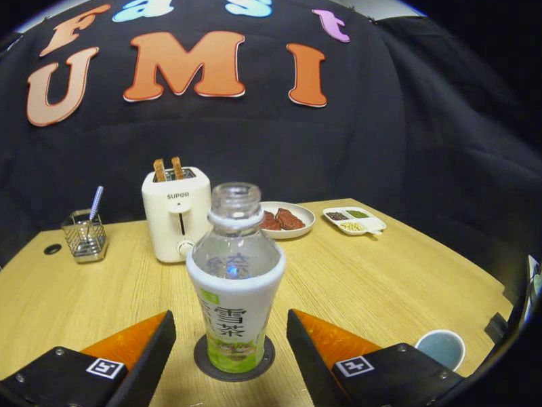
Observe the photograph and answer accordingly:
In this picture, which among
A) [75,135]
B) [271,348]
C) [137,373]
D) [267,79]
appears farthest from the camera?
[267,79]

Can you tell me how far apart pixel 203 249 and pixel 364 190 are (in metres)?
0.98

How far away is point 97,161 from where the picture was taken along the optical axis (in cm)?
47.8

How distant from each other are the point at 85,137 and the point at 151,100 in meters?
0.23

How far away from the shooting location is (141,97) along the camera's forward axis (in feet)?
1.55

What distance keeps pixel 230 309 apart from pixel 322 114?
806 mm

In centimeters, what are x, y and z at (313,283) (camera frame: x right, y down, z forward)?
(7.6, 15.2, 34.9)

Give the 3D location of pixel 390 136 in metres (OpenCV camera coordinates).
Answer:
(0.602, -0.387, 0.936)

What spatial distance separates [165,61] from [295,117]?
463 mm

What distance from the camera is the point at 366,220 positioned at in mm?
602

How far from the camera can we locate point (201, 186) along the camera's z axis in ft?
1.18

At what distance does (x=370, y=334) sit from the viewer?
23.9cm

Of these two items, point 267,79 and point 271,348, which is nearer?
point 271,348

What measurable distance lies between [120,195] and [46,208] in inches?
11.62

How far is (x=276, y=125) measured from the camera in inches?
26.73

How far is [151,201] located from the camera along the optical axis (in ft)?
1.02

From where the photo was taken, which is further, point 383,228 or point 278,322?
point 383,228

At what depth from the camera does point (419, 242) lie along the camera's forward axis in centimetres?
50.9

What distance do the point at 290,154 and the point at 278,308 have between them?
578 mm

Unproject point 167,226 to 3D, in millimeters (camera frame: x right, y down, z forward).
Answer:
(-171, 41, 336)

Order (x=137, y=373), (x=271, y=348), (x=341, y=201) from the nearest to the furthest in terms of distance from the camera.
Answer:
(x=137, y=373) → (x=271, y=348) → (x=341, y=201)

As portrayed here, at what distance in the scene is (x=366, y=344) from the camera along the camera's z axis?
0.09m
